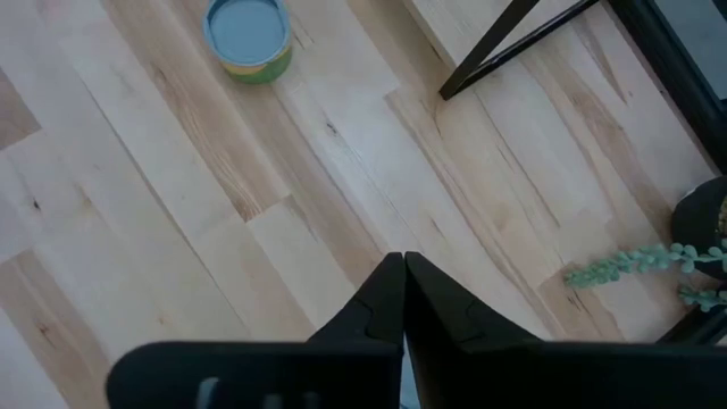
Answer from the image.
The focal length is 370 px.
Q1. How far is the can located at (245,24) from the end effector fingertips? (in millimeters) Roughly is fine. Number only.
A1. 260

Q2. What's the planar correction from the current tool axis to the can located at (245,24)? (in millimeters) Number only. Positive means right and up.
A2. -107, 90

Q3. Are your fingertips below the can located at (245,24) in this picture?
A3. yes

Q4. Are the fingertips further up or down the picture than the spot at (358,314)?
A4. up

